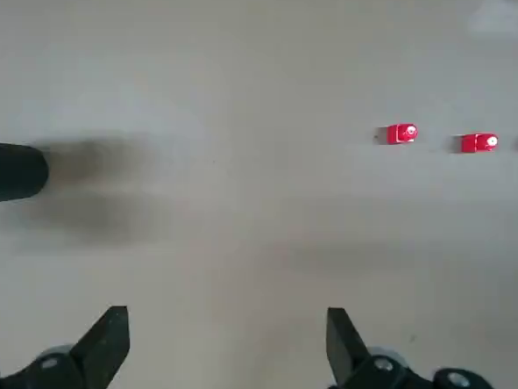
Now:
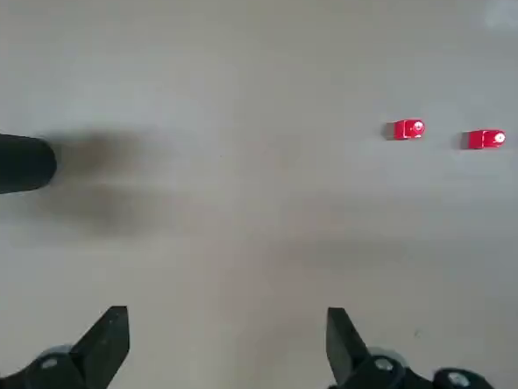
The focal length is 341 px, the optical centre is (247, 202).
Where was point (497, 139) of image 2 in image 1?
[489, 142]
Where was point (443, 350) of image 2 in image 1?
[440, 354]
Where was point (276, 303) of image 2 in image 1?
[272, 309]
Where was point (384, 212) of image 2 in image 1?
[379, 217]
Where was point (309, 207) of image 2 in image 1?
[304, 212]
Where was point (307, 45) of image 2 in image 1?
[299, 50]
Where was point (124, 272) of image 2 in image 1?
[119, 280]
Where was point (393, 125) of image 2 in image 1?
[386, 129]
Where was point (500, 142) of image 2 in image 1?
[492, 146]
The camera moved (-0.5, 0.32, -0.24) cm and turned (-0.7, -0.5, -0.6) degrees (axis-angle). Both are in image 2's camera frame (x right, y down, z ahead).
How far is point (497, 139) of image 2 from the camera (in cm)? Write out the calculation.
In image 1: (489, 142)
Lens distortion: small
With the camera's turn undone = (489, 142) rotated by (0.7, 0.5, 0.6) degrees = (495, 140)
Shift in x = 495 − 497 = -2 px, too small to triangulate
Depth by eye ≈ 58.4 cm
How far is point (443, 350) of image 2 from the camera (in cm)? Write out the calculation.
In image 1: (440, 354)
Lens distortion: small
With the camera's turn undone = (440, 354) rotated by (0.7, 0.5, 0.6) degrees = (441, 352)
Shift in x = 441 − 443 = -2 px, too small to triangulate
Depth by eye ≈ 67.2 cm
